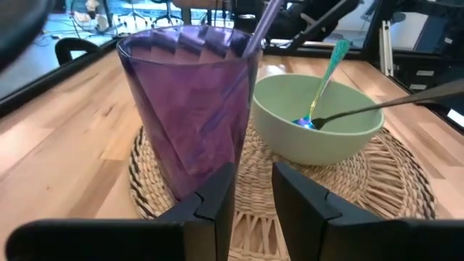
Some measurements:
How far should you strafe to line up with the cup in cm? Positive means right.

-3.4

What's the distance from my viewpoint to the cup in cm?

13.8

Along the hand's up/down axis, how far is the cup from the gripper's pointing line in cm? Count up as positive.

+2.1

